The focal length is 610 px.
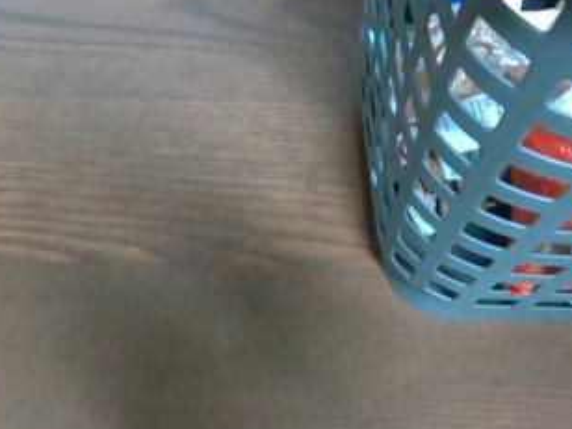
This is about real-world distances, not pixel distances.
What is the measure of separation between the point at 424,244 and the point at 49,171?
26.0 centimetres

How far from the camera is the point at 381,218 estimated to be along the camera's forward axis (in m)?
0.371

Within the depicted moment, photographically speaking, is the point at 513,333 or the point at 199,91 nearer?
the point at 513,333

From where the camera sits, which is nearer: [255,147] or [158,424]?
[158,424]

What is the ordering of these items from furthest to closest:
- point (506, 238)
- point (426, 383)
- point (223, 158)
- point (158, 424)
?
point (223, 158) > point (426, 383) > point (158, 424) > point (506, 238)

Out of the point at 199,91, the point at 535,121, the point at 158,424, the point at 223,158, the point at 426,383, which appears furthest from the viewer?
the point at 199,91

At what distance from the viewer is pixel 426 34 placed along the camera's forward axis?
9.95 inches

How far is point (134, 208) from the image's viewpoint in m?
0.404

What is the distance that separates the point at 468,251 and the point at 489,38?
0.426ft

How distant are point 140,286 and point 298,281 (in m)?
0.101

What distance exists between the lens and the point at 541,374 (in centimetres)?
37.5

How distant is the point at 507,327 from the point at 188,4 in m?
0.355

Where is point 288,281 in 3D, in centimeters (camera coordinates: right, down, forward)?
(0.0, 4.3, 38.9)

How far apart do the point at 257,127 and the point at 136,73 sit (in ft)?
0.354

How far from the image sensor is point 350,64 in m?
0.500

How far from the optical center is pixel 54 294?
36.3 cm

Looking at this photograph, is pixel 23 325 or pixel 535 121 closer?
pixel 535 121

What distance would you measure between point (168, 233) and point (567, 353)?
0.255 m

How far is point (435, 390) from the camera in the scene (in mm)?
361

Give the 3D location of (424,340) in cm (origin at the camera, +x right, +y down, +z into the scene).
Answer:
(8.2, 7.7, 37.8)

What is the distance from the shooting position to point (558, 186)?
244 millimetres

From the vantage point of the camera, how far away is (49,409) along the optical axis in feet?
1.064

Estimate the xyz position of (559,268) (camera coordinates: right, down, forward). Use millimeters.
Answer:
(124, 26, 300)
